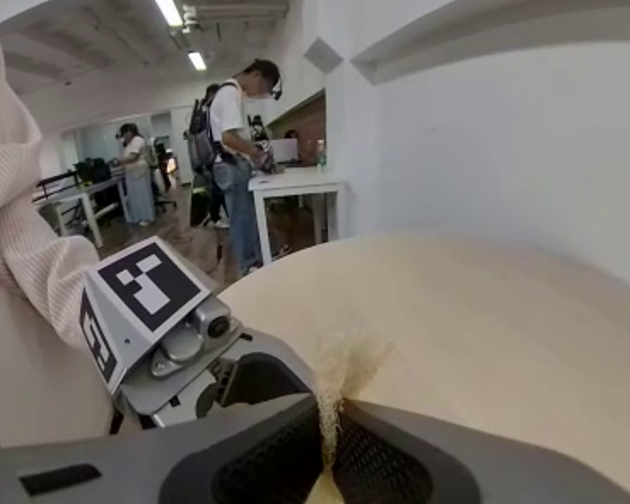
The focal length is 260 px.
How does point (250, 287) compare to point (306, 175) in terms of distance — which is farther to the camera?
point (306, 175)

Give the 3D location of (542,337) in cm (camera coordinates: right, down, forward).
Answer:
(34.0, 12.6, 29.5)

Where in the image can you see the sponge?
(342, 375)

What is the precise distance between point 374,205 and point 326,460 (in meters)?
1.595

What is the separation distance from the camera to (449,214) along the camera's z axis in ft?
3.129

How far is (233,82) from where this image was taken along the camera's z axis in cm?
133.1

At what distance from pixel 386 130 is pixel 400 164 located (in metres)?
0.233

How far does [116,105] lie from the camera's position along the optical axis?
14.161ft

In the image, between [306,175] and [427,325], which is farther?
[306,175]

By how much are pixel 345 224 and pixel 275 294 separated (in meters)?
1.282

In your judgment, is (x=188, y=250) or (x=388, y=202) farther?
(x=188, y=250)

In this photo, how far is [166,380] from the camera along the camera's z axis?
14.2 cm

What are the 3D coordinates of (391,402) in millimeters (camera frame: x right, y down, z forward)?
(81, 162, 246)

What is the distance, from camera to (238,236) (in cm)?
165.8

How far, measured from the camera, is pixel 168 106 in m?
4.635

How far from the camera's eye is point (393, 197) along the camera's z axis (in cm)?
136.6

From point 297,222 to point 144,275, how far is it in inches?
116.11

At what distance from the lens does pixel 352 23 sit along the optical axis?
1.159 meters
